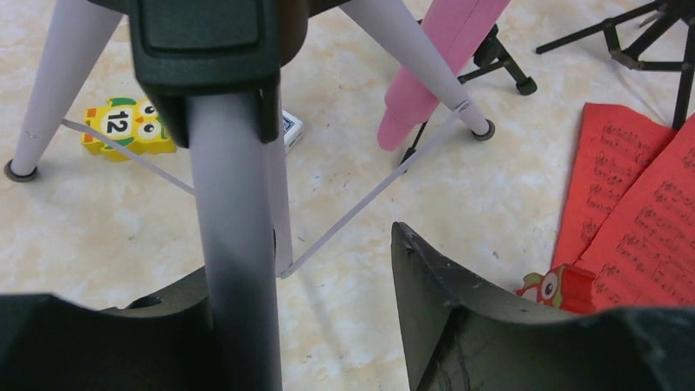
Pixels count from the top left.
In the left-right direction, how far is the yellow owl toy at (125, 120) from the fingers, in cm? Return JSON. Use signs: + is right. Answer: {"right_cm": -17.4}
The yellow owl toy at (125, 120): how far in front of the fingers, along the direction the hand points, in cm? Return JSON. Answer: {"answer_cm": 15.7}
